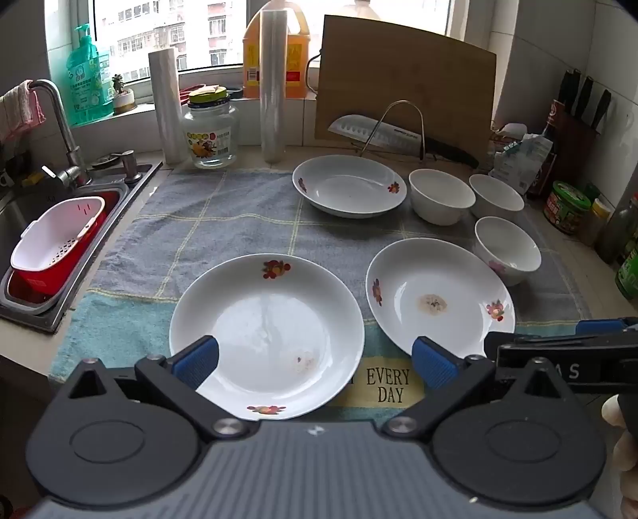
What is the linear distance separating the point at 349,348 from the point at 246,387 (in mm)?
101

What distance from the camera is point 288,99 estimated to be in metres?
0.546

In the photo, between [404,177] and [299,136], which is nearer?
[404,177]

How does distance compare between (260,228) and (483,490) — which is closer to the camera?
(483,490)

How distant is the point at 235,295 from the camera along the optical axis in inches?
12.35

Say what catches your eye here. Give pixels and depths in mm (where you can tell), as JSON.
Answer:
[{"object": "sink", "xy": [24, 304]}, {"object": "red-and-white colander", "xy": [56, 244]}, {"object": "blue-grey towel", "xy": [223, 216], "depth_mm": 424}]

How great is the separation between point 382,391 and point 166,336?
22.4cm

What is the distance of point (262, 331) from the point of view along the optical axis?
0.291 meters

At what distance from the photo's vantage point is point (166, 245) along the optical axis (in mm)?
377

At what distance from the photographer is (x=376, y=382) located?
0.261 m

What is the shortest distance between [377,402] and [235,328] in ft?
0.512

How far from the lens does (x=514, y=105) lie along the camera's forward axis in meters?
0.504

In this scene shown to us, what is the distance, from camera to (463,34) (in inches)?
18.89

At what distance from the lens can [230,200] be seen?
1.489ft

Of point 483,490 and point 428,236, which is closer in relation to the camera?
point 483,490

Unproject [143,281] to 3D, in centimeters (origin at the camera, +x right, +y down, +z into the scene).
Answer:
(-21.6, 1.7, 33.0)

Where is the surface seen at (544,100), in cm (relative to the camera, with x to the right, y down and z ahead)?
(55.1, -40.5, 47.0)

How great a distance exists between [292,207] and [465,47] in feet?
1.571
